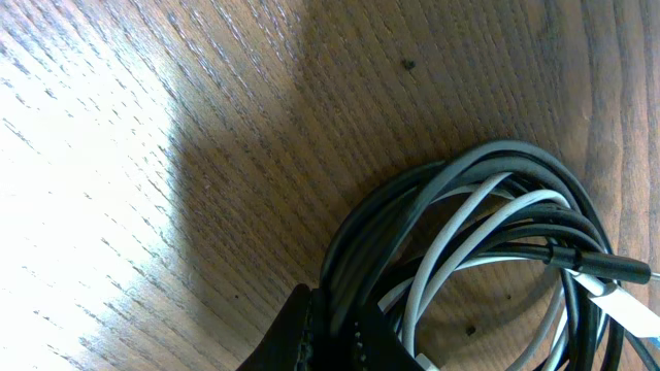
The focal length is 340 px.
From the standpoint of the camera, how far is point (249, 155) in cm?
8.6

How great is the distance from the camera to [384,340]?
6.3cm

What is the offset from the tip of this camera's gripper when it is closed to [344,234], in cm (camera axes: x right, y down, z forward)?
(0.5, -2.0, 0.1)

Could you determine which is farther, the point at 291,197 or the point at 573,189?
the point at 573,189

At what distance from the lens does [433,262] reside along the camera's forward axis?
0.320ft

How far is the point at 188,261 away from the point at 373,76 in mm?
71

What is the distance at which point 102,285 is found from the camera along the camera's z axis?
8.8cm

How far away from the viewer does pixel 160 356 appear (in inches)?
3.97

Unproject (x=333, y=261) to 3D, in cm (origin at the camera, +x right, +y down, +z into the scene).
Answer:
(0.0, 2.2, 9.7)

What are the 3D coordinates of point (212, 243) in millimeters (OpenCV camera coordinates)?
(-33, 16, 92)

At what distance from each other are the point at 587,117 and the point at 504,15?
0.167ft

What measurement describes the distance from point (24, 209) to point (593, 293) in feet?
0.557

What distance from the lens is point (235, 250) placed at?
0.312 feet

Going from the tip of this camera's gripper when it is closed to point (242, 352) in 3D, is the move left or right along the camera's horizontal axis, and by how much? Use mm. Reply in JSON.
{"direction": "left", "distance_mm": 28}

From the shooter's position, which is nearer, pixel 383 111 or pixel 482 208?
pixel 383 111

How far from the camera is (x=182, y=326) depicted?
99 millimetres

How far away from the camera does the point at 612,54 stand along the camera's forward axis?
10.6cm

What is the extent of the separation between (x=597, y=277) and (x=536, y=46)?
79 mm

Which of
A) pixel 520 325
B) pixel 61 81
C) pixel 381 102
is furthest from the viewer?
pixel 520 325

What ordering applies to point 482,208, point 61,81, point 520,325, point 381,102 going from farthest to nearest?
point 520,325
point 482,208
point 381,102
point 61,81

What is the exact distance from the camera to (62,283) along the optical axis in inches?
3.34

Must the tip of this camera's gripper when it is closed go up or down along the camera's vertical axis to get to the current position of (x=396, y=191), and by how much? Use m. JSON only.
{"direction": "up", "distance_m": 0.032}

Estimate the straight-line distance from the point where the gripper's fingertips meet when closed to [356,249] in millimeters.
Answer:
17

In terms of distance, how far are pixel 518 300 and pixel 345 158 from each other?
4.04 inches

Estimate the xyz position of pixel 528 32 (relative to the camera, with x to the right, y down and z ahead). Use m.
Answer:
(0.057, -0.044, 0.096)

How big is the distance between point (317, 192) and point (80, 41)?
0.063 m

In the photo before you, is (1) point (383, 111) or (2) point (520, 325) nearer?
(1) point (383, 111)
